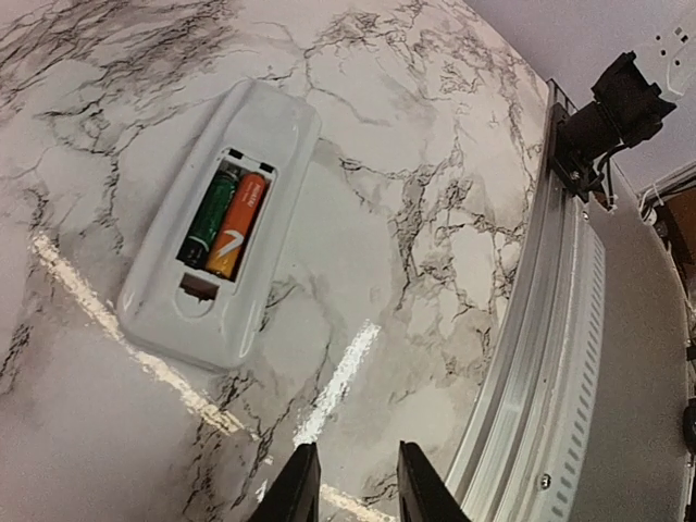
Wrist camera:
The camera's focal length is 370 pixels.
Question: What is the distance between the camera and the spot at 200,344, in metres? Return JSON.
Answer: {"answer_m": 0.107}

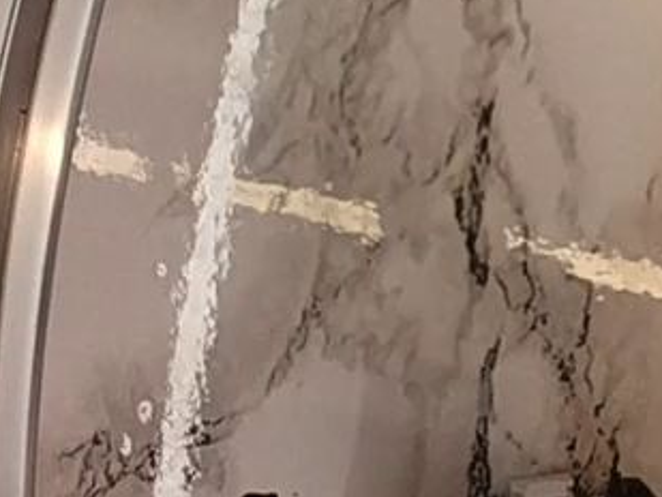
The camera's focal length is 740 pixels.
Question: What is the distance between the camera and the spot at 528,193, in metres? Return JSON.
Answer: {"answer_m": 0.118}

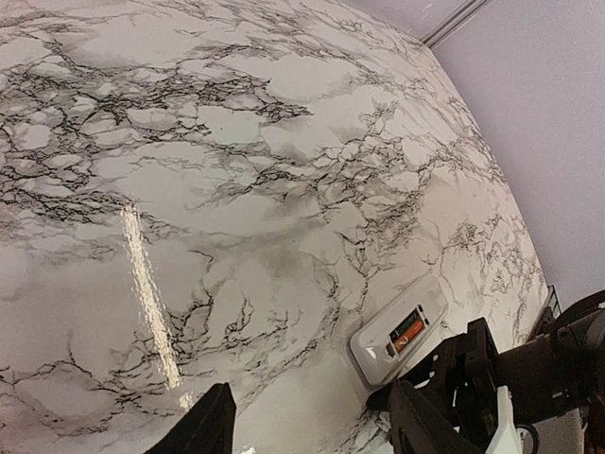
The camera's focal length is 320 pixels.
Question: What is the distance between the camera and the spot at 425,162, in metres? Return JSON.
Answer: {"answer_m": 0.421}

